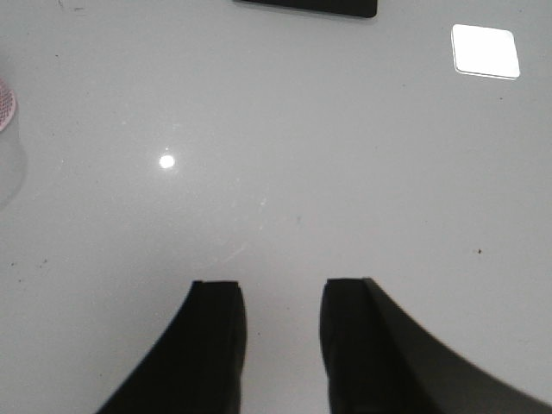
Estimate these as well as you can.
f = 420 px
Estimate, in the real 3D scene, the distance from point (402, 26) to point (98, 272).
0.395 m.
Is point (235, 285) or point (530, 128) the nearer one?
Point (235, 285).
Point (103, 246) — depth?
0.337 m.
Depth estimate for point (433, 186), please.
0.378 m.
What's the depth to point (98, 272)?
0.328 m.
what depth is point (361, 385) at
0.078 m.
Give me the depth of point (402, 26).
0.470 m.
